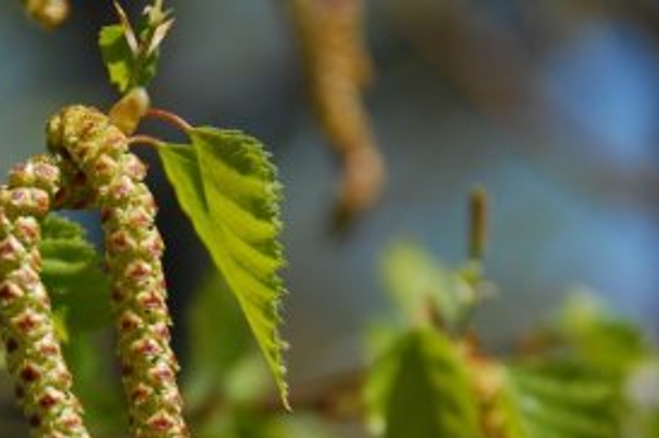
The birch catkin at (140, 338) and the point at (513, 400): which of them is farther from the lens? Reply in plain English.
The point at (513, 400) sits farther back.
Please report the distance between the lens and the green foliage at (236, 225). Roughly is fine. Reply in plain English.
It's roughly 235 millimeters from the lens.
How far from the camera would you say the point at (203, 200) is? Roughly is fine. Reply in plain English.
I'd estimate 238 millimeters.
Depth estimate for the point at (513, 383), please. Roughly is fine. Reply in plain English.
Looks like 313 millimeters.
